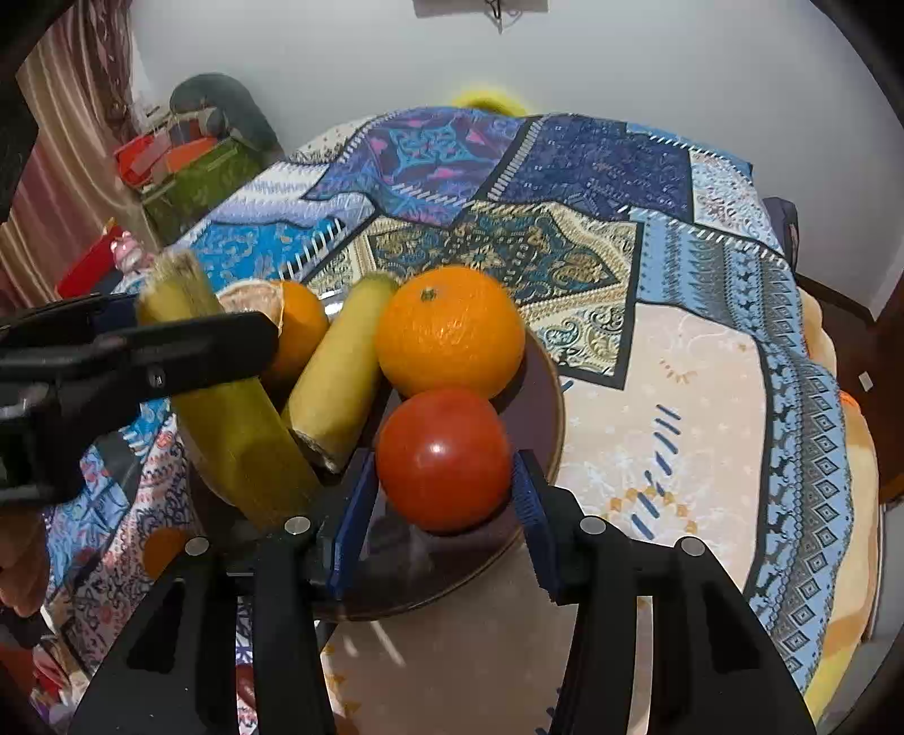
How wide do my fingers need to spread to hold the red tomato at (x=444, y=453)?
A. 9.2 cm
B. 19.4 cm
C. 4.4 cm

C

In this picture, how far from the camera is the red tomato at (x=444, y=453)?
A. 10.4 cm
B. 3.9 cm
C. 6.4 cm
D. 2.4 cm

A

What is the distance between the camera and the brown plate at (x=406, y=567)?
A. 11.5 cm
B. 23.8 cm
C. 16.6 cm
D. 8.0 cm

A

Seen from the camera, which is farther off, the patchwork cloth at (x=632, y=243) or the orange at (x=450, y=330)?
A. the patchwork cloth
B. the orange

A

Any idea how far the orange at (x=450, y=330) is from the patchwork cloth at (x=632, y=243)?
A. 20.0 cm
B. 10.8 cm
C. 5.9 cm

A

